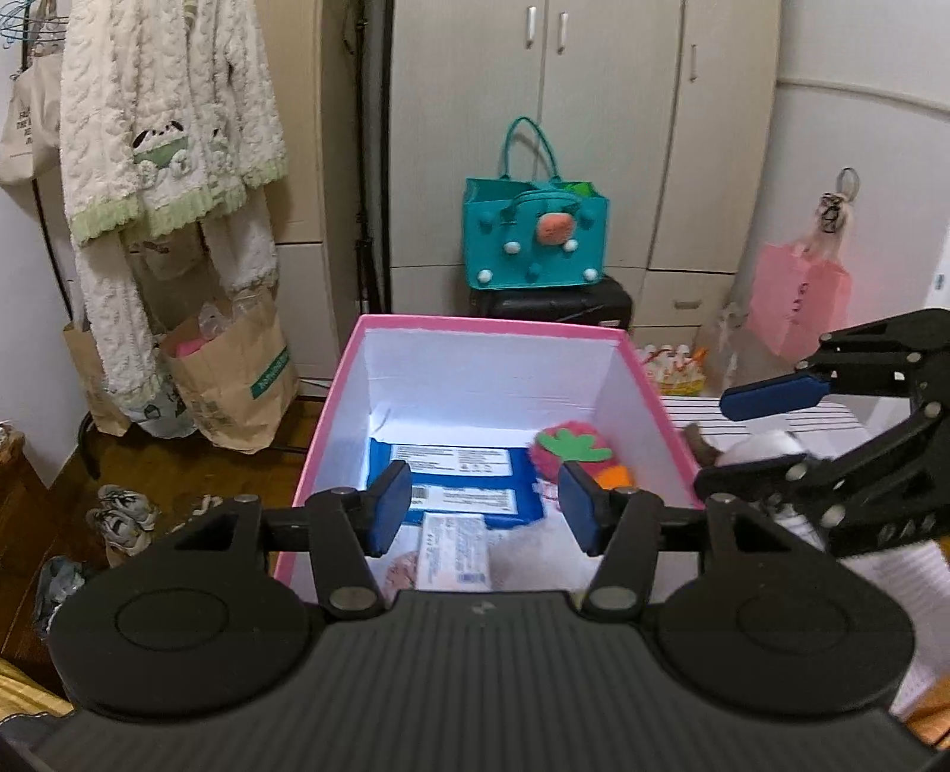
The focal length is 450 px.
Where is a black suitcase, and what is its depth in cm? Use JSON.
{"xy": [601, 304], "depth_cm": 92.9}
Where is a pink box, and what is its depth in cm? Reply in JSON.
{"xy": [414, 379], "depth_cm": 35.3}
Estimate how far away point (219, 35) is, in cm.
57.7
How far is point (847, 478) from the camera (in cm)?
10.6
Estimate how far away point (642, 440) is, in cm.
28.2
